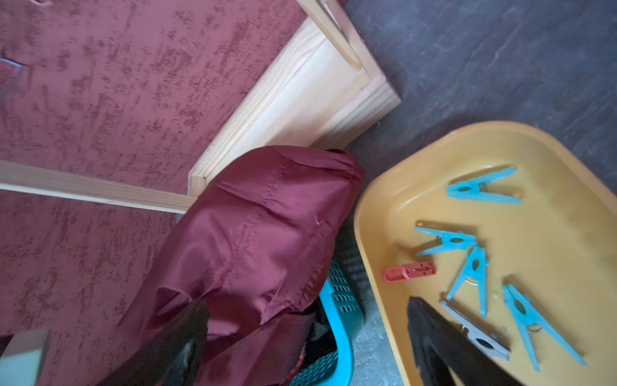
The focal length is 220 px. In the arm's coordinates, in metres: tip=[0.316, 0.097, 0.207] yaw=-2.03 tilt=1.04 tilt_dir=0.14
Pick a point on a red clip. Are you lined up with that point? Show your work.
Red clip: at (416, 270)
Going straight down, the gripper lands at: (432, 288)
Error right in the image: about -0.003 m
Error up in the image: about 0.017 m
Image right, in the arm's axes = (cos(yaw), sin(yaw)) = (cos(-2.03), sin(-2.03)) = (-0.443, -0.896)
Image up, in the arm's axes = (-sin(yaw), cos(yaw)) = (0.896, -0.443)
Move = error right * image right + error up * image up = -0.003 * (-0.443, -0.896) + 0.017 * (0.896, -0.443) = (0.017, -0.005) m
Goal = tip + move = (0.316, 0.097) + (0.017, -0.005) = (0.333, 0.092) m
Length of the move = sqrt(0.017^2 + (-0.005)^2) = 0.018 m
Lined up (within 0.02 m)? 0.018 < 0.02, so yes
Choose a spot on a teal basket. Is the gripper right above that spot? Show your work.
Teal basket: at (331, 370)
Going straight down, the gripper lands at: (432, 288)
Error right in the image: about -0.066 m
Error up in the image: about -0.061 m
Image right, in the arm's axes = (cos(yaw), sin(yaw)) = (cos(-2.03), sin(-2.03)) = (-0.443, -0.896)
Image up, in the arm's axes = (-sin(yaw), cos(yaw)) = (0.896, -0.443)
Move = error right * image right + error up * image up = -0.066 * (-0.443, -0.896) + (-0.061) * (0.896, -0.443) = (-0.025, 0.086) m
Goal = tip + move = (0.316, 0.097) + (-0.025, 0.086) = (0.291, 0.183) m
Length of the move = sqrt((-0.025)^2 + 0.086^2) = 0.090 m
Lined up (within 0.02 m)? 0.090 >= 0.02, so no
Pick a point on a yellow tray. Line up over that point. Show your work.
Yellow tray: at (549, 239)
Going straight down, the gripper lands at: (432, 288)
Error right in the image: about 0.093 m
Error up in the image: about 0.039 m
Image right, in the arm's axes = (cos(yaw), sin(yaw)) = (cos(-2.03), sin(-2.03)) = (-0.443, -0.896)
Image up, in the arm's axes = (-sin(yaw), cos(yaw)) = (0.896, -0.443)
Move = error right * image right + error up * image up = 0.093 * (-0.443, -0.896) + 0.039 * (0.896, -0.443) = (-0.006, -0.101) m
Goal = tip + move = (0.316, 0.097) + (-0.006, -0.101) = (0.310, -0.004) m
Length of the move = sqrt((-0.006)^2 + (-0.101)^2) = 0.101 m
Lined up to begin with (within 0.02 m)? 0.101 >= 0.02, so no
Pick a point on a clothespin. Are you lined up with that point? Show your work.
Clothespin: at (525, 315)
Going straight down, the gripper lands at: (432, 288)
Error right in the image: about 0.067 m
Error up in the image: about -0.015 m
Image right, in the arm's axes = (cos(yaw), sin(yaw)) = (cos(-2.03), sin(-2.03)) = (-0.443, -0.896)
Image up, in the arm's axes = (-sin(yaw), cos(yaw)) = (0.896, -0.443)
Move = error right * image right + error up * image up = 0.067 * (-0.443, -0.896) + (-0.015) * (0.896, -0.443) = (-0.043, -0.053) m
Goal = tip + move = (0.316, 0.097) + (-0.043, -0.053) = (0.273, 0.044) m
Length of the move = sqrt((-0.043)^2 + (-0.053)^2) = 0.068 m
Lined up (within 0.02 m)? 0.068 >= 0.02, so no
